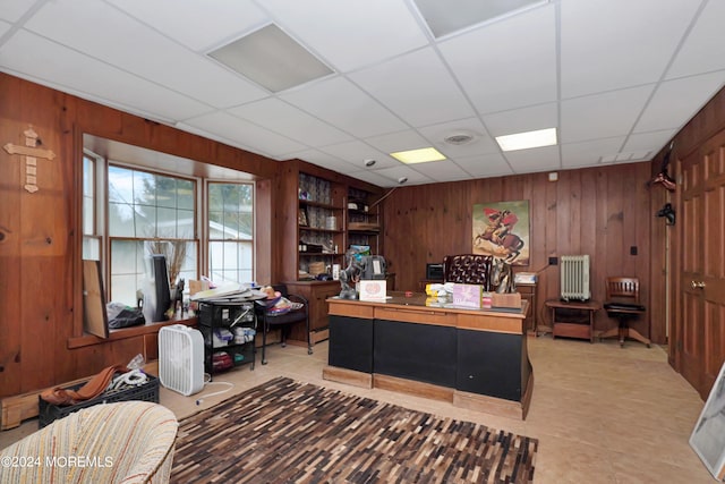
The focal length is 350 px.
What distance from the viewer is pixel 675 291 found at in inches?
148

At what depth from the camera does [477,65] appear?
2.39m

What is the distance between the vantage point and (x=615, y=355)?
14.4 ft

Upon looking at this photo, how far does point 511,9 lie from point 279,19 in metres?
1.25

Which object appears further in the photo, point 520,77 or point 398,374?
point 398,374

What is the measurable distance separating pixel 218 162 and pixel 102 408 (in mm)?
3409

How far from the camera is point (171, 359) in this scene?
3.26m

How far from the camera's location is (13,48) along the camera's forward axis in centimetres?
224

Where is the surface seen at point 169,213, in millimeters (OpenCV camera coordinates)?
(-2401, -352, 4363)

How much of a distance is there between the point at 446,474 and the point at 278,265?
3515 millimetres

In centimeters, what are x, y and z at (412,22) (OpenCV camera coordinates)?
(28, -122, 195)

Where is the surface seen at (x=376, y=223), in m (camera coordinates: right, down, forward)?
(0.28, -0.36, 7.00)

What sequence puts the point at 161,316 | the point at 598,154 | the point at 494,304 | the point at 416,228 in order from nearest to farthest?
the point at 494,304 < the point at 161,316 < the point at 598,154 < the point at 416,228

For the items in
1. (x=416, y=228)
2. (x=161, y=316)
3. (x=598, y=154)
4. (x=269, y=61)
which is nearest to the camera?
(x=269, y=61)

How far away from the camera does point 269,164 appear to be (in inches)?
191

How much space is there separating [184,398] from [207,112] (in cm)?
259

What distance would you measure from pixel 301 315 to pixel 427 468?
8.95ft

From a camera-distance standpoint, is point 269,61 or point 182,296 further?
point 182,296

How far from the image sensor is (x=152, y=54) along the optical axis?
2297mm

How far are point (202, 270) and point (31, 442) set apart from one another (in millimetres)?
3722

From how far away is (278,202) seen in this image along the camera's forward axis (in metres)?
4.98

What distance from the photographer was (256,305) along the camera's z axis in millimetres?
4180

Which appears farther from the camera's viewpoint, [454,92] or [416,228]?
[416,228]
